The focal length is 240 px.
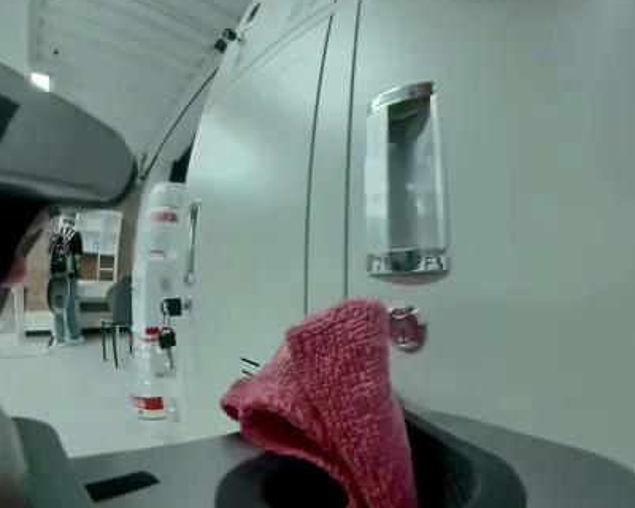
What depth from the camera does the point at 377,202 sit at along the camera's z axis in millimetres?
122

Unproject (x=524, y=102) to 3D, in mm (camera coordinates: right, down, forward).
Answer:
(86, -74, 75)

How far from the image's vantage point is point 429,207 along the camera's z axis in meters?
0.101

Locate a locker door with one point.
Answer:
[600,286]

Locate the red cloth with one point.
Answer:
[340,423]

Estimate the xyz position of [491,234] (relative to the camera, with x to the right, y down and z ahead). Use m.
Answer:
(0.068, -0.010, 0.079)

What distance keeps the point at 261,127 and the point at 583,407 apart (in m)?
0.302

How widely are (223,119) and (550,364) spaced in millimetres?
422

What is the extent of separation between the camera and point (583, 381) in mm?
44

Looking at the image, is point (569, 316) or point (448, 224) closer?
point (569, 316)

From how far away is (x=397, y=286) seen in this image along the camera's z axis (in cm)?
10.6

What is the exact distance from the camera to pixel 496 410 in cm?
6.4

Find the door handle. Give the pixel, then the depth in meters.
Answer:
(400,181), 0.114 meters

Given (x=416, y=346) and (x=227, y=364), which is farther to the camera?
(x=227, y=364)

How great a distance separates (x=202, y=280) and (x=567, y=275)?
31.0cm

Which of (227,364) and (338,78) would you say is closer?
(338,78)

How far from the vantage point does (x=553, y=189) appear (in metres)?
0.064

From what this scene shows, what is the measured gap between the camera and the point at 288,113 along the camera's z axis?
0.666 ft

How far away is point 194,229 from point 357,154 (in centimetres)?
25.8

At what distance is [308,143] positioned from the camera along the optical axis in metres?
0.172
